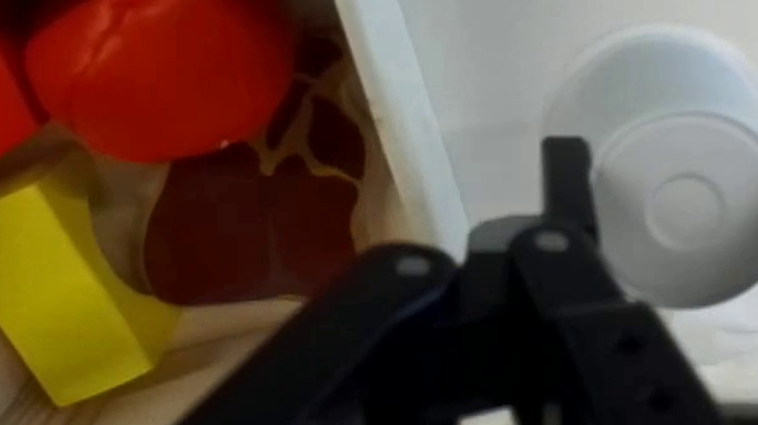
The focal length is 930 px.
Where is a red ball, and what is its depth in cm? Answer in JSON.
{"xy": [165, 36], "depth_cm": 20.7}
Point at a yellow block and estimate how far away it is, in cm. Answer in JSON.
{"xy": [86, 327], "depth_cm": 24.2}
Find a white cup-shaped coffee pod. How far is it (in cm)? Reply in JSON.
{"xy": [662, 102], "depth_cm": 15.4}
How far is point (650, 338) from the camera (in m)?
0.098
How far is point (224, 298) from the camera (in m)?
0.265
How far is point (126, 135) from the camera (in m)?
0.215
